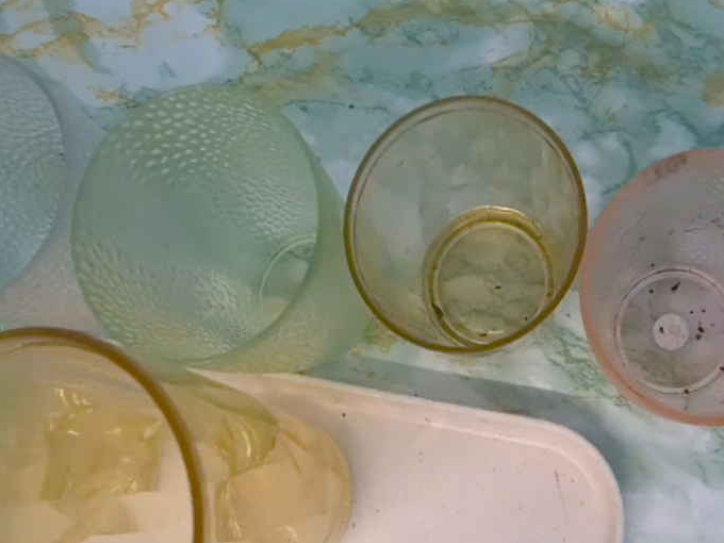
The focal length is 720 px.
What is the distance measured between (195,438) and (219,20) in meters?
0.238

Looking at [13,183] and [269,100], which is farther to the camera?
[269,100]

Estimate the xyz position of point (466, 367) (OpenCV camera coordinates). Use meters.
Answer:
(0.045, 0.037, 0.286)

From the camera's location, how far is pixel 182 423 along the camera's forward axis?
0.508 ft

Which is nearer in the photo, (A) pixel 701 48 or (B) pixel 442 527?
(B) pixel 442 527

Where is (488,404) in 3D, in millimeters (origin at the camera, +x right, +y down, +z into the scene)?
(53, 50, 281)

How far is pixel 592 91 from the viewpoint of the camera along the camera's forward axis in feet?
0.985

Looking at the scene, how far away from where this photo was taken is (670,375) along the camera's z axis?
0.866ft

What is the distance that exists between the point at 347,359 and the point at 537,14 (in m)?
0.156

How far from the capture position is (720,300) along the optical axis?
0.263 m

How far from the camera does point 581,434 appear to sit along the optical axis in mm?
268

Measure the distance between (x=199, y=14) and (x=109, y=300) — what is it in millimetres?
175

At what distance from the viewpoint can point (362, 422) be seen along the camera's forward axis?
0.290 meters

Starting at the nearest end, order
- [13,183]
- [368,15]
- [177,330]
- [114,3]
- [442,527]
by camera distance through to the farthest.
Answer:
1. [177,330]
2. [13,183]
3. [442,527]
4. [368,15]
5. [114,3]

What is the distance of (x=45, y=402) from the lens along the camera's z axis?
17.6 centimetres

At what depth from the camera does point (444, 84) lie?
0.317 meters

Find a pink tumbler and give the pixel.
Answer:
(716, 289)

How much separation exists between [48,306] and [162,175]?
2.08 inches
